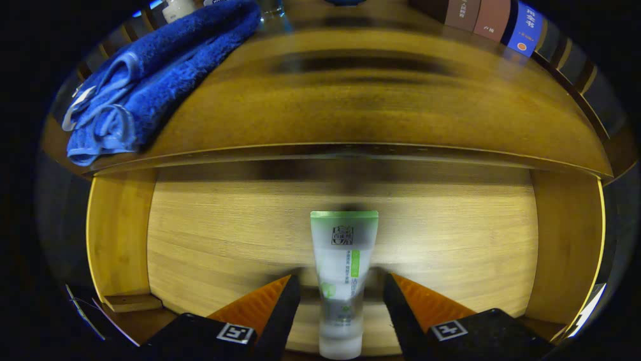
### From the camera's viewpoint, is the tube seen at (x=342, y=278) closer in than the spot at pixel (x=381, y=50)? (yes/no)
No

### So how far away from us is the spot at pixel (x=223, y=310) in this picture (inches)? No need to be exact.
Approximately 3 in

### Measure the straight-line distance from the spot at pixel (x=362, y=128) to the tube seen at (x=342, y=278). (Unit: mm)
Approximately 106 mm

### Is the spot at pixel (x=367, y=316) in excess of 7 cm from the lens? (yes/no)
Yes

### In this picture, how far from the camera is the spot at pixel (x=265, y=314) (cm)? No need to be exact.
Approximately 8 cm

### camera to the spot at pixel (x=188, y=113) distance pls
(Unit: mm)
Approximately 88 mm

